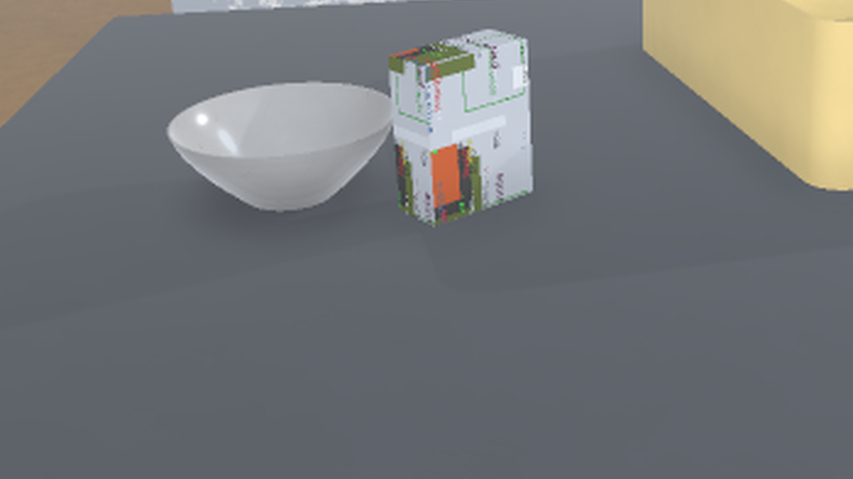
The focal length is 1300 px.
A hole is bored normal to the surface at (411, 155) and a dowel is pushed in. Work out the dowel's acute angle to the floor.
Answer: Roughly 0°
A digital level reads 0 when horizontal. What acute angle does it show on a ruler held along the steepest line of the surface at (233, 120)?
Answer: Roughly 54°
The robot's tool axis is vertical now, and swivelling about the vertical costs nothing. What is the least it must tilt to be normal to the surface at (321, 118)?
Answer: Roughly 51°
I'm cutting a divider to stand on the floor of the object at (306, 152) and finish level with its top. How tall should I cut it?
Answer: Roughly 5.4cm
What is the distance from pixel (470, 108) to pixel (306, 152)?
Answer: Roughly 17.0cm
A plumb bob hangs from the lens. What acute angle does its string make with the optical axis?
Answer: Roughly 66°
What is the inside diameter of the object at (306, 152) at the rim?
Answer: Roughly 15.9cm
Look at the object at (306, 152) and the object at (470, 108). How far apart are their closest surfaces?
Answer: Roughly 1.0cm
